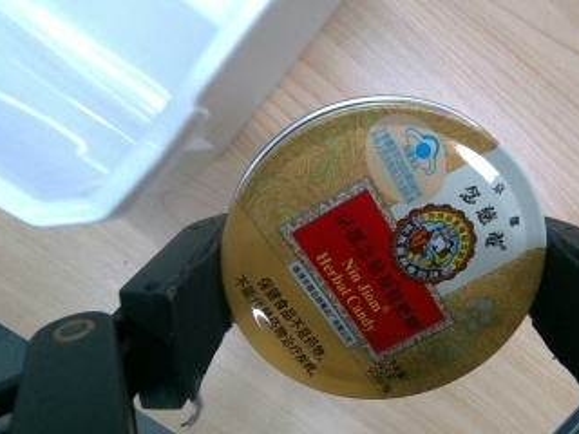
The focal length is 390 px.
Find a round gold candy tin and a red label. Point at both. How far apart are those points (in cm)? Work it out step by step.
Round gold candy tin: pixel (384, 235), depth ~ 7.9 cm
Red label: pixel (344, 239), depth ~ 7.9 cm
Offset in the image plane ~ 0.8 cm
Depth offset = 7.9 - 7.9 = 0.0 cm
Straight-line distance = sqrt(offset in the image plane**2 + depth offset**2) = sqrt(0.8**2 + 0.0**2) = 0.8 cm
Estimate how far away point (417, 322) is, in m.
0.09
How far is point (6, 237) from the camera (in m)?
0.23
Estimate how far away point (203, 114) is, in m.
0.11
